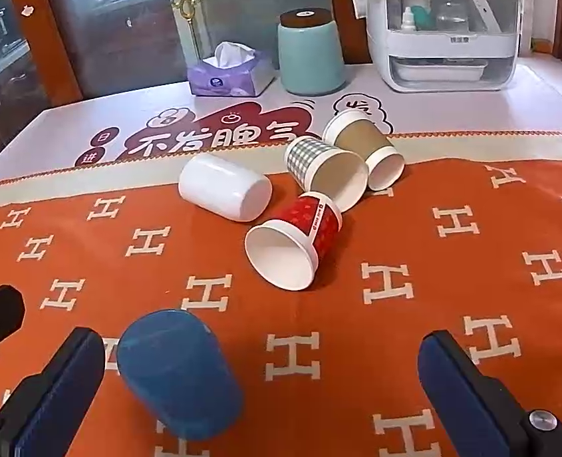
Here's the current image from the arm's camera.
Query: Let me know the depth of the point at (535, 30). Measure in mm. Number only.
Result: 2601
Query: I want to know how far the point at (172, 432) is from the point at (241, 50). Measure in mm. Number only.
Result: 633
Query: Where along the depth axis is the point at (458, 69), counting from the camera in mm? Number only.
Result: 616
